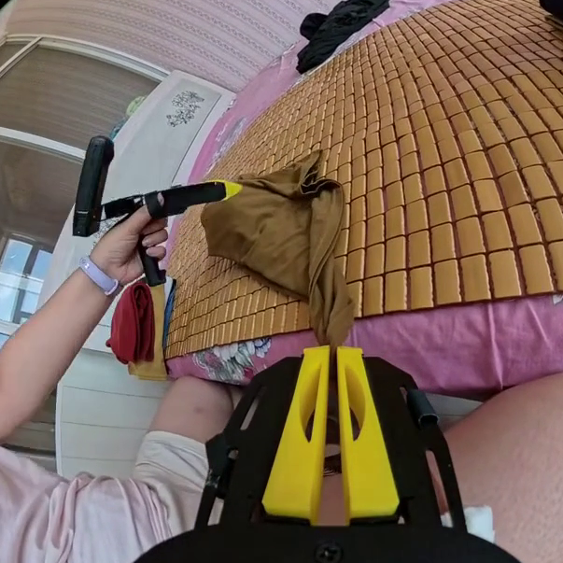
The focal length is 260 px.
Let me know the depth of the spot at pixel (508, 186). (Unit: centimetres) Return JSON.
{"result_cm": 15.9}
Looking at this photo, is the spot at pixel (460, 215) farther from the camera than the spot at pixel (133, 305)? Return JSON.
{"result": false}
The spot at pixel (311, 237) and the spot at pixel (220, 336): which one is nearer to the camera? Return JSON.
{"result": "spot at pixel (311, 237)"}
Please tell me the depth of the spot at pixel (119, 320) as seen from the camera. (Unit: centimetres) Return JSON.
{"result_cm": 73.5}
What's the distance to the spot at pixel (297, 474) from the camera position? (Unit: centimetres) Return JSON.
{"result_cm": 5.6}
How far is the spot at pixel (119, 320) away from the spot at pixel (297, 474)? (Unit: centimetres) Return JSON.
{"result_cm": 84.7}
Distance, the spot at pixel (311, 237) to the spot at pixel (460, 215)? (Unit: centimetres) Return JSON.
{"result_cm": 16.3}
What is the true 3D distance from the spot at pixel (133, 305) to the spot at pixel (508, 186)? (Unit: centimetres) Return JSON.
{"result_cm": 81.8}
